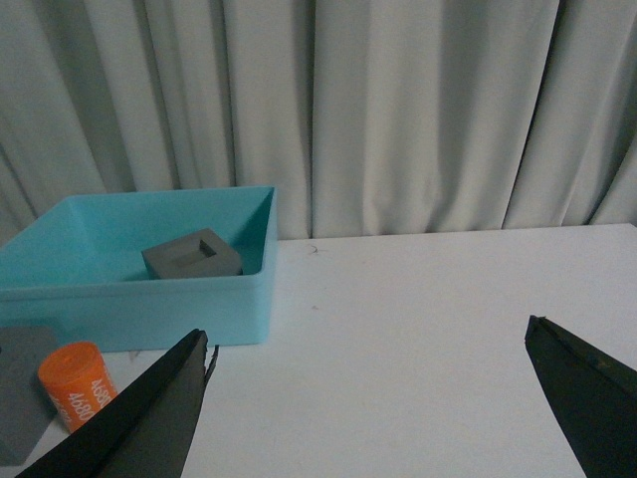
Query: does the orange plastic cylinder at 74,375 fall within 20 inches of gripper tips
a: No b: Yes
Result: b
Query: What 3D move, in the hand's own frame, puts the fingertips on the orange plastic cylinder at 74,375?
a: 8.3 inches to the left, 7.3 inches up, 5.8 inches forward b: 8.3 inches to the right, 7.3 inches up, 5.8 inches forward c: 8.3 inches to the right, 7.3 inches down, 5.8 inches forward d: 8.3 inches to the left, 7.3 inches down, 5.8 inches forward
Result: d
